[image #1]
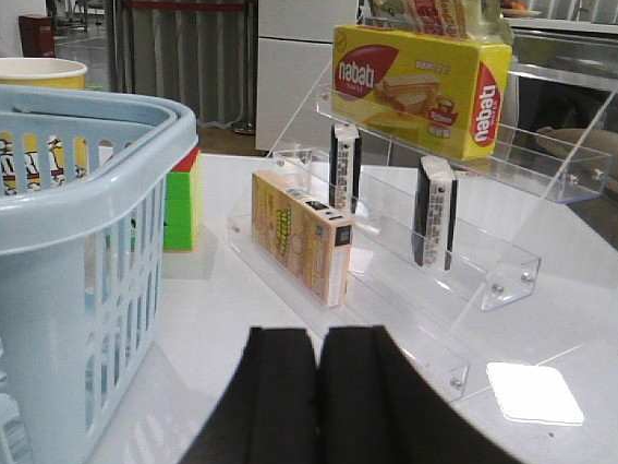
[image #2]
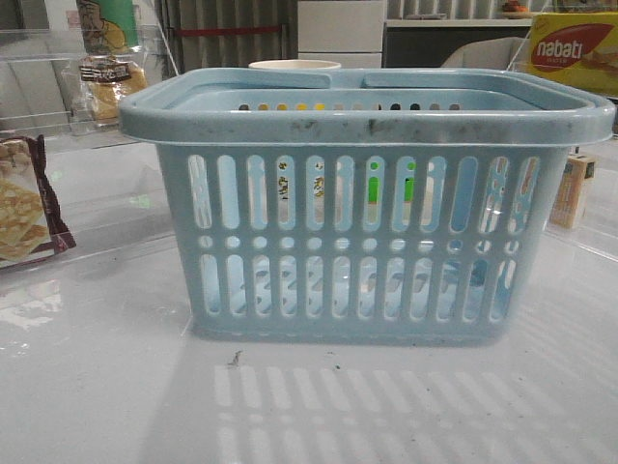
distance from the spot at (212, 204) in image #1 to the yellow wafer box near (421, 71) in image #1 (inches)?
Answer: 13.7 inches
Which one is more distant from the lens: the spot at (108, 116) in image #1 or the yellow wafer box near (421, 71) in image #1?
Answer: The yellow wafer box near (421, 71) in image #1
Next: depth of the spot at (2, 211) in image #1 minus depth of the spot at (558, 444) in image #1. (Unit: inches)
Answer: -6.6 inches
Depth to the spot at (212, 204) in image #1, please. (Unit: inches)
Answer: 27.7 inches
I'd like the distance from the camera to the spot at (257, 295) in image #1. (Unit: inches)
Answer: 20.1 inches
